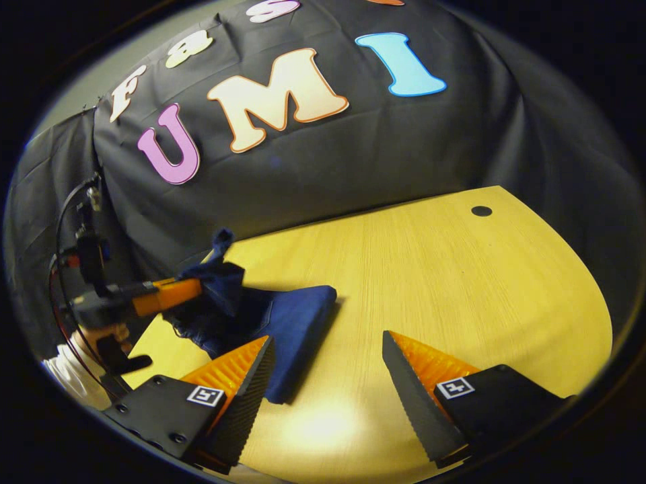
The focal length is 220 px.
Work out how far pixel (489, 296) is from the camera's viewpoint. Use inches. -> 11.1 inches
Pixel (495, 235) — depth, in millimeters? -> 389 millimeters
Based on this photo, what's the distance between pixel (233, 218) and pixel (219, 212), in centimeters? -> 6.3 centimeters
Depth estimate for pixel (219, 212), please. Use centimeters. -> 70.9 centimeters
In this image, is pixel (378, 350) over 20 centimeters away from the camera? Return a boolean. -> true
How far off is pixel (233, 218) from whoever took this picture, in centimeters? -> 71.8 centimeters
